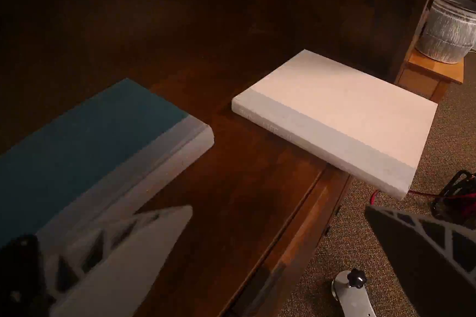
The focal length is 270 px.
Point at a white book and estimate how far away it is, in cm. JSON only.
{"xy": [359, 122], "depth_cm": 34.0}
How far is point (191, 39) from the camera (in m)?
0.417
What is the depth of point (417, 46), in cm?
123.0
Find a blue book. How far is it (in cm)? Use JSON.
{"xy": [106, 156], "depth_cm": 25.4}
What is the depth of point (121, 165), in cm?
24.9
